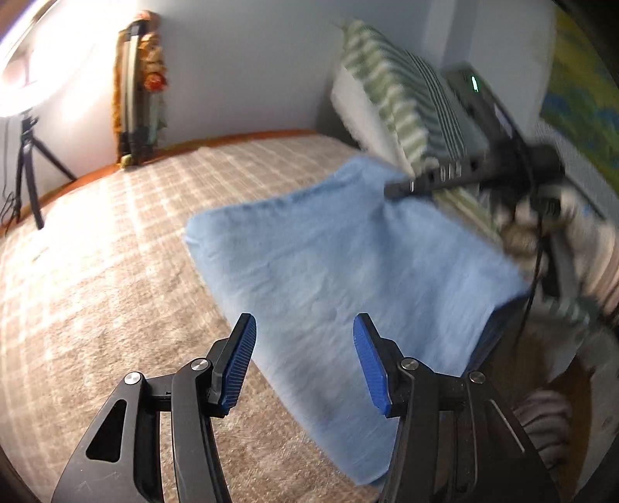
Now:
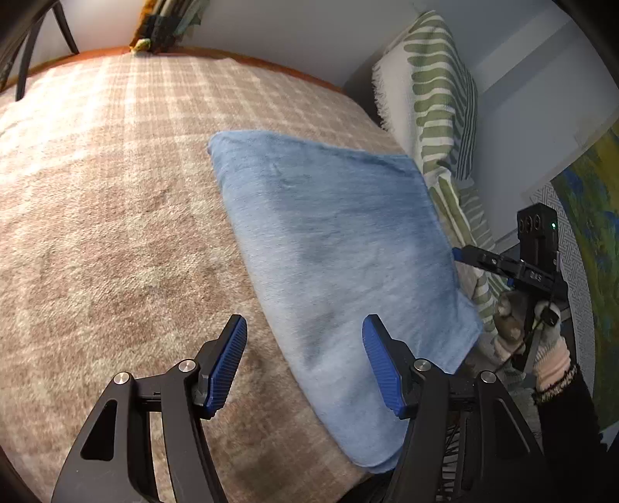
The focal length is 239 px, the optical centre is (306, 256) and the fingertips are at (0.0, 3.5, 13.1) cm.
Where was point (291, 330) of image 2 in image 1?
[283, 360]
